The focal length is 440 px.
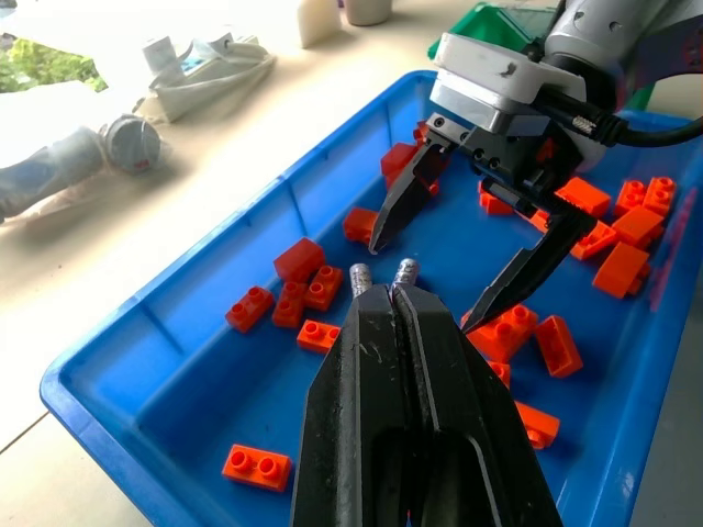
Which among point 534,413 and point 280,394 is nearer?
point 534,413

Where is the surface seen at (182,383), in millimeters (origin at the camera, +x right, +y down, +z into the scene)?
(-94, 67, 246)

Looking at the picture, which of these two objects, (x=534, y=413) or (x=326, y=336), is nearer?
(x=534, y=413)

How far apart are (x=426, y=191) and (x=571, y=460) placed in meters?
0.152

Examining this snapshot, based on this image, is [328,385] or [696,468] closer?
[328,385]

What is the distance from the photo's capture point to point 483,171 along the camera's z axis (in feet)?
0.722

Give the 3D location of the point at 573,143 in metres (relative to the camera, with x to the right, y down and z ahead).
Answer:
(0.103, -0.056, 0.196)

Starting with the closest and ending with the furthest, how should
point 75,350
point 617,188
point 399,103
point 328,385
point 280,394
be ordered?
point 328,385 < point 75,350 < point 280,394 < point 617,188 < point 399,103

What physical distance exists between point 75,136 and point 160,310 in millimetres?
244

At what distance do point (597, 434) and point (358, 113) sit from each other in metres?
0.248

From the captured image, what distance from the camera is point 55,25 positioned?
1.307ft

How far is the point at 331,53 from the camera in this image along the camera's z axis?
1.768ft

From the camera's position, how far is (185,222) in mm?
350

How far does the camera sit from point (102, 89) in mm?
456

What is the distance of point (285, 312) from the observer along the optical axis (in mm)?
257

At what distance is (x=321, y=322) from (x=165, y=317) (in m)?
0.088

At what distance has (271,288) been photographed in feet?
0.933

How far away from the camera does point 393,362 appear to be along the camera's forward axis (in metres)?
0.067

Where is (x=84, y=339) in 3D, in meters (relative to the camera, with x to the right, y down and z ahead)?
(-0.127, 0.036, 0.208)

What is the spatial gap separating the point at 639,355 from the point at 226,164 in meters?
0.351

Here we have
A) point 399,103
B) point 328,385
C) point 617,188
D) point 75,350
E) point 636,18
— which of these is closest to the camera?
point 328,385

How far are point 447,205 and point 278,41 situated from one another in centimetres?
39.4

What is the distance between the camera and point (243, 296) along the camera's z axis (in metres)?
0.274
